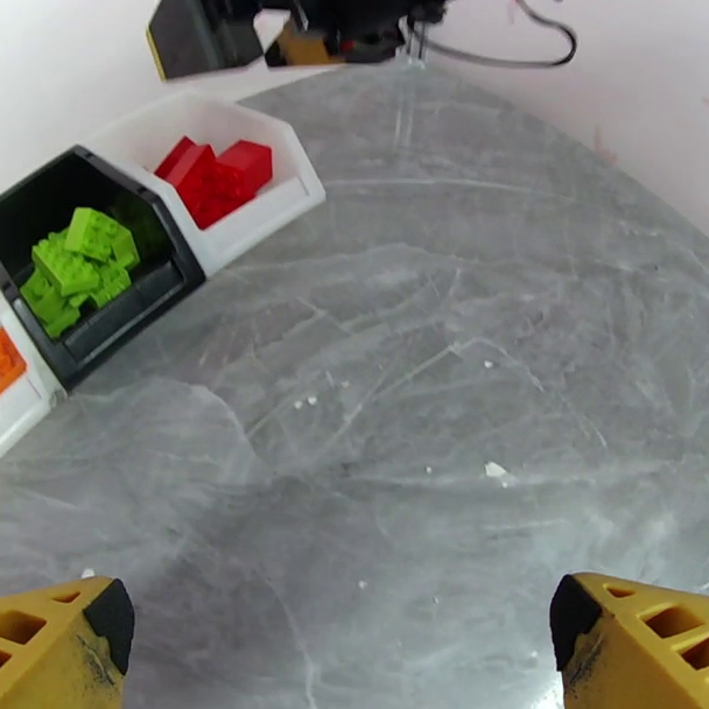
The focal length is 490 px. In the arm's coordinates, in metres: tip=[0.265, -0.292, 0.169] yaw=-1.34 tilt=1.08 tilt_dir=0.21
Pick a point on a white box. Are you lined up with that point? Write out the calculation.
White box: pixel (135, 141)
Where the gripper would land if it went straight down: (334, 641)
Error right in the picture ≈ -0.185 m
Error up in the picture ≈ 0.366 m
Picture right, in the arm's axes = (cos(yaw), sin(yaw)) = (cos(-1.34), sin(-1.34)) = (0.229, -0.973)
Picture up, in the arm's axes = (-sin(yaw), cos(yaw)) = (0.973, 0.229)
Move = error right × picture right + error up × picture up = -0.185 × (0.229, -0.973) + 0.366 × (0.973, 0.229) = (0.314, 0.264) m
New position = tip + move = (0.265, -0.292) + (0.314, 0.264) = (0.579, -0.028) m
Distance to move = √(0.314² + 0.264²) = 0.410 m
Lined up (within 0.02 m)? 0.410 ≥ 0.02, so no
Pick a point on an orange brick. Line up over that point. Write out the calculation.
Orange brick: pixel (2, 363)
Where the gripper would land if it went straight down: (334, 641)
Error right in the picture ≈ -0.238 m
Error up in the picture ≈ 0.150 m
Picture right, in the arm's axes = (cos(yaw), sin(yaw)) = (cos(-1.34), sin(-1.34)) = (0.229, -0.973)
Picture up, in the arm's axes = (-sin(yaw), cos(yaw)) = (0.973, 0.229)
Move = error right × picture right + error up × picture up = -0.238 × (0.229, -0.973) + 0.150 × (0.973, 0.229) = (0.091, 0.266) m
New position = tip + move = (0.265, -0.292) + (0.091, 0.266) = (0.356, -0.026) m
Distance to move = √(0.091² + 0.266²) = 0.281 m
Lined up already (within 0.02 m)? 0.281 ≥ 0.02, so no
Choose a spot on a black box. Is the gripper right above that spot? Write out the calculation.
Black box: pixel (77, 178)
Where the gripper would land if it went straight down: (334, 641)
Error right in the picture ≈ -0.223 m
Error up in the picture ≈ 0.312 m
Picture right, in the arm's axes = (cos(yaw), sin(yaw)) = (cos(-1.34), sin(-1.34)) = (0.229, -0.973)
Picture up, in the arm's axes = (-sin(yaw), cos(yaw)) = (0.973, 0.229)
Move = error right × picture right + error up × picture up = -0.223 × (0.229, -0.973) + 0.312 × (0.973, 0.229) = (0.253, 0.288) m
New position = tip + move = (0.265, -0.292) + (0.253, 0.288) = (0.518, -0.004) m
Distance to move = √(0.253² + 0.288²) = 0.383 m
Lined up (within 0.02 m)? 0.383 ≥ 0.02, so no
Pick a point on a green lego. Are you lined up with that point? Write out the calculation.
Green lego: pixel (71, 274)
Where the gripper would land if it went straight down: (334, 641)
Error right in the picture ≈ -0.182 m
Error up in the picture ≈ 0.204 m
Picture right, in the arm's axes = (cos(yaw), sin(yaw)) = (cos(-1.34), sin(-1.34)) = (0.229, -0.973)
Picture up, in the arm's axes = (-sin(yaw), cos(yaw)) = (0.973, 0.229)
Move = error right × picture right + error up × picture up = -0.182 × (0.229, -0.973) + 0.204 × (0.973, 0.229) = (0.157, 0.224) m
New position = tip + move = (0.265, -0.292) + (0.157, 0.224) = (0.422, -0.068) m
Distance to move = √(0.157² + 0.224²) = 0.274 m
Lined up (within 0.02 m)? 0.274 ≥ 0.02, so no
